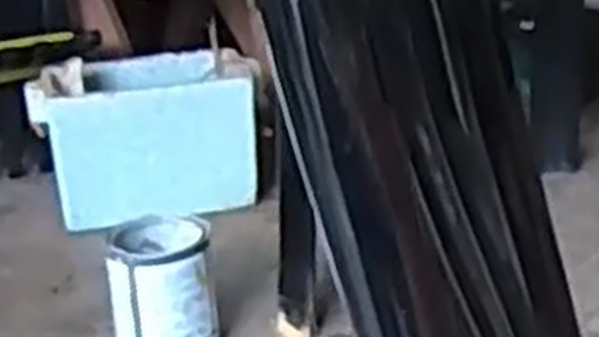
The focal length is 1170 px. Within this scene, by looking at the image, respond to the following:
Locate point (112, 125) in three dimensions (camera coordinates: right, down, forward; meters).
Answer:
(-0.351, -0.083, 2.252)

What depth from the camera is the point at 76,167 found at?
7.367 ft

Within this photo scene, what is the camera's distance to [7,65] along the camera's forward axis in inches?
98.73

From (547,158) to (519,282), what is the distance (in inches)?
67.12

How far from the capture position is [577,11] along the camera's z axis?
2.330 meters

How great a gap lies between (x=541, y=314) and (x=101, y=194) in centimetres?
162.9

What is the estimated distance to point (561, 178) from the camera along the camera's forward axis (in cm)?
234.4

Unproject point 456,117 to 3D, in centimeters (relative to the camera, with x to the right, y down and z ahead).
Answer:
(9.1, -3.0, 67.6)

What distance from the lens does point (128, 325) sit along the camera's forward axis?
70.34 inches

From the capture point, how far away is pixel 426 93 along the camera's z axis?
0.648m

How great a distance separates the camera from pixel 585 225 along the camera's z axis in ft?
7.103

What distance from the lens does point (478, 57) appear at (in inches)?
27.10

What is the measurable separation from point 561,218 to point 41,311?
37.51 inches

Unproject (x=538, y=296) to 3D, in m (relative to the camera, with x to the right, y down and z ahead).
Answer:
(0.148, 0.080, 0.720)

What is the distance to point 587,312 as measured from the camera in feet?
6.107

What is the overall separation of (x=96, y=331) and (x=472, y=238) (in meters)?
1.364

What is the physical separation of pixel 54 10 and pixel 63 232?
60.0cm

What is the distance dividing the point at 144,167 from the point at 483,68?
5.373ft
